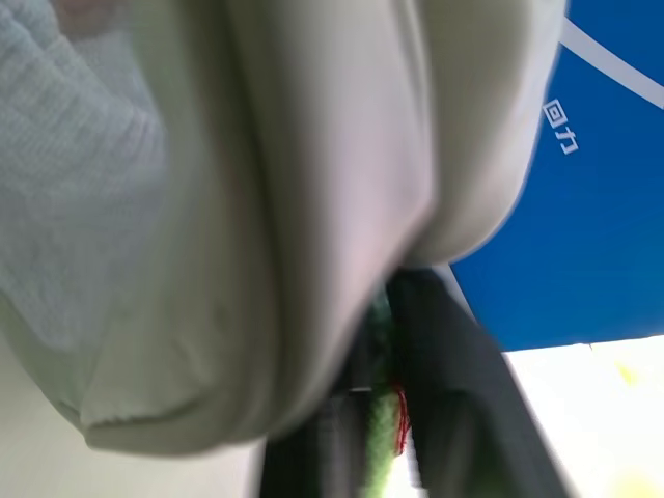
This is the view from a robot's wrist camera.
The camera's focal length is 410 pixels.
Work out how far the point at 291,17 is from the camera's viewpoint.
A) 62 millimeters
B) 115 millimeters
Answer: A)
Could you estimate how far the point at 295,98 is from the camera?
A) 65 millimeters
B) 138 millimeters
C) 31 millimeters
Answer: A)
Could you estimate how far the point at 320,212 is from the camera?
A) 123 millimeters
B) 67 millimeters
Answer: B)
